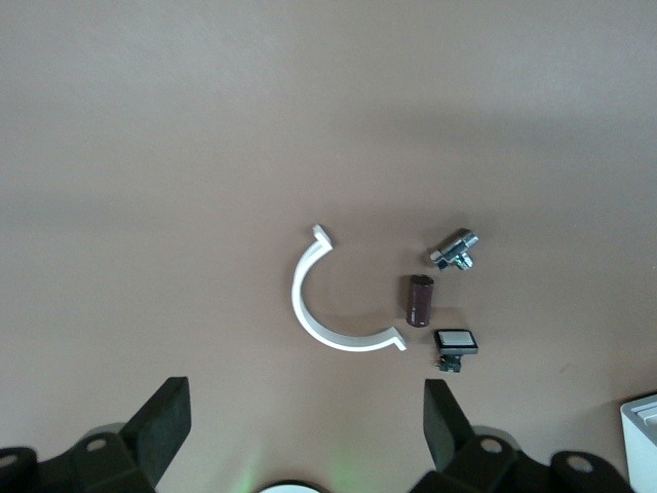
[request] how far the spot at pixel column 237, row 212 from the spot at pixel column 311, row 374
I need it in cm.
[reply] About 25.2cm, straight-line.
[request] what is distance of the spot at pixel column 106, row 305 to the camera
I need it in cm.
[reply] 51.3cm from the camera.
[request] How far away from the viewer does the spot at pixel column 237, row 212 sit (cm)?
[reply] The depth is 46.8cm.
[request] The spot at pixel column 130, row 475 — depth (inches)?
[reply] The camera is 3.4in from the spot at pixel column 130, row 475.
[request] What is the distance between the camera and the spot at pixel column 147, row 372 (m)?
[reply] 0.555m or so.
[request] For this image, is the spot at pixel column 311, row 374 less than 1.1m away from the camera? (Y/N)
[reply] Y.
